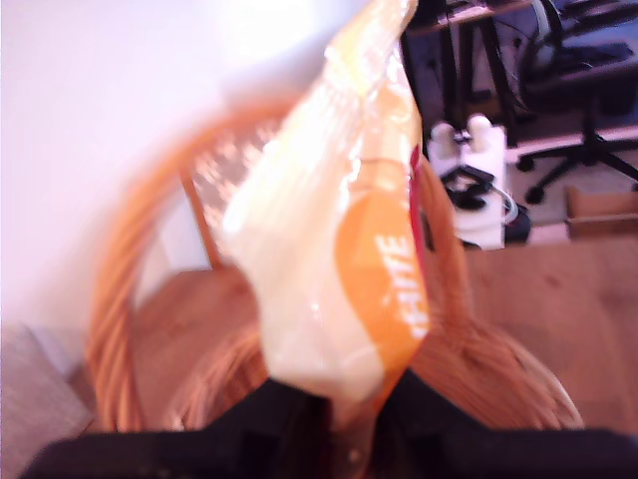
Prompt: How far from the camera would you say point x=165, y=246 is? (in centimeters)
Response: The camera is 69.1 centimeters from point x=165, y=246.

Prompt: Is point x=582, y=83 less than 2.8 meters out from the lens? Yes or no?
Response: yes

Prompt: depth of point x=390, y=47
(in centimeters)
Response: Roughly 9.8 centimeters from the viewpoint.

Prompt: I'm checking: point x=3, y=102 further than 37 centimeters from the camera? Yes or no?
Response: yes

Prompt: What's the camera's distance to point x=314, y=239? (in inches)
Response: It's about 3.4 inches away.

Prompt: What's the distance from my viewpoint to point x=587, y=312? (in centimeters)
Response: Around 38.7 centimeters.

